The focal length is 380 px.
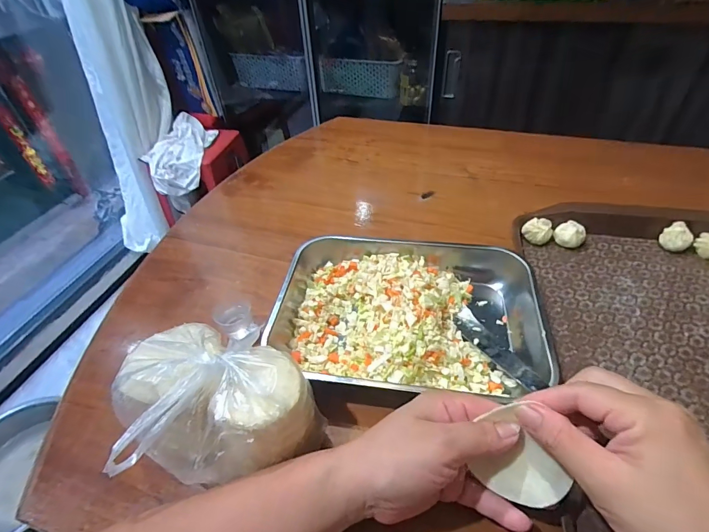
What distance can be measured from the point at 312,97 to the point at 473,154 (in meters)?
0.997

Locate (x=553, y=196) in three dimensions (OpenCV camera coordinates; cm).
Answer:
(29.0, -10.2, 54.9)

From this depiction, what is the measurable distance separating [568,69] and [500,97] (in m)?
0.208

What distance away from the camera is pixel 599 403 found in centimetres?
21.3

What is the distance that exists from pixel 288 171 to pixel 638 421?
56.2 centimetres

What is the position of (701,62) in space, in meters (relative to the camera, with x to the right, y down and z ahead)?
(0.954, -0.560, 1.037)

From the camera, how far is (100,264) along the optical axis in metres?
1.575

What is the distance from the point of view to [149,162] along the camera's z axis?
146.6 centimetres

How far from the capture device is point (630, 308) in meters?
0.393

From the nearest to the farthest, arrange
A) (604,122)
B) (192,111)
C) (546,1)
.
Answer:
1. (546,1)
2. (604,122)
3. (192,111)

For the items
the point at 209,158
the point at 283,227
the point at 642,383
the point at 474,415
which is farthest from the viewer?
the point at 209,158

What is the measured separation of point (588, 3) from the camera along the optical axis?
108.4 centimetres

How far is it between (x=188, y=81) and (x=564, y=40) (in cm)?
140.5

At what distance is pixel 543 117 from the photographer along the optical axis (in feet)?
4.295

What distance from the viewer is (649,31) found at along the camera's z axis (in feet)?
3.463

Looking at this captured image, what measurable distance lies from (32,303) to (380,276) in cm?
155.3

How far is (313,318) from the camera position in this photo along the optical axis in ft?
1.291

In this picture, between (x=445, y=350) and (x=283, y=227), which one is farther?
(x=283, y=227)

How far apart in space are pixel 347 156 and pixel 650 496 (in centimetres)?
59.6

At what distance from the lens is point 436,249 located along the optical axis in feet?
1.523

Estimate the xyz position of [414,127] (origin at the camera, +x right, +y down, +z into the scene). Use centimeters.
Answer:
(11.4, -26.4, 71.8)

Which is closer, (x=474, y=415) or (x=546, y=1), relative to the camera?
(x=474, y=415)

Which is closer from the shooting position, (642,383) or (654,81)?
(642,383)
